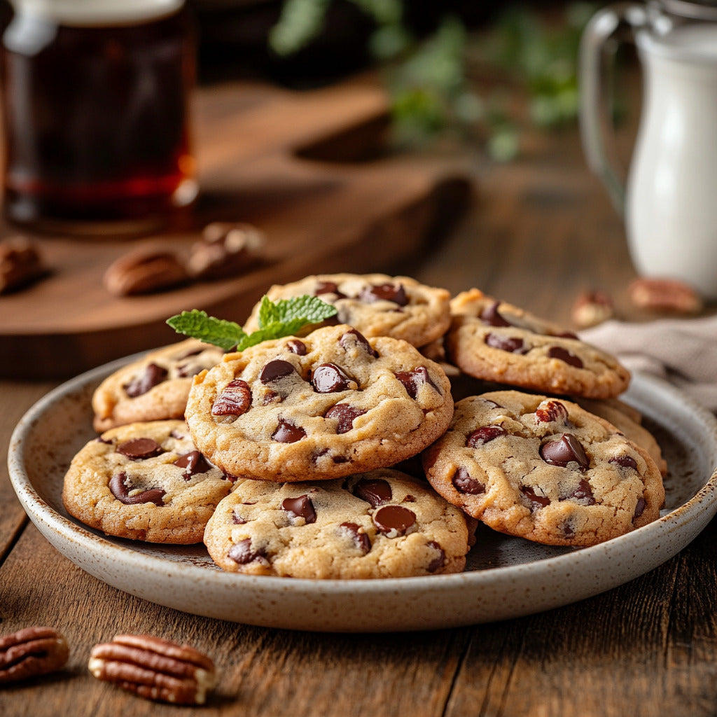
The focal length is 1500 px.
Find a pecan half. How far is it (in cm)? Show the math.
Position in the image: (155, 669)
Endpoints: (90, 655), (215, 682)
Size in pixels = √((215 - 90)² + (682 - 655)²) = 128 px
Physical size ≈ 3.3 cm
Distance from the camera = focal length · physical size / size in pixels = 1500 · 3.3 / 128 = 38.7 cm
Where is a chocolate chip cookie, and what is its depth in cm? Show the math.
Position in the image: (318, 407)
Endpoints: (186, 419), (449, 393)
Size in pixels = √((449 - 186)² + (419 - 393)²) = 264 px
Physical size ≈ 7.4 cm
Distance from the camera = focal length · physical size / size in pixels = 1500 · 7.4 / 264 = 42.0 cm
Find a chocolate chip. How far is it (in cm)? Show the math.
Position in the image: (133, 500)
Endpoints: (108, 484), (163, 502)
Size in pixels = √((163 - 108)² + (502 - 484)²) = 58 px
Physical size ≈ 1.6 cm
Distance from the camera = focal length · physical size / size in pixels = 1500 · 1.6 / 58 = 41.4 cm
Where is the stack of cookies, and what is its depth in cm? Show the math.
Position in the image: (356, 437)
Endpoints: (71, 463), (644, 428)
Size in pixels = √((644 - 71)² + (463 - 428)²) = 574 px
Physical size ≈ 16.2 cm
Distance from the camera = focal length · physical size / size in pixels = 1500 · 16.2 / 574 = 42.3 cm
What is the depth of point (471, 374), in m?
0.454
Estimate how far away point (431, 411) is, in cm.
41.8
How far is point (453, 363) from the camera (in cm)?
46.7
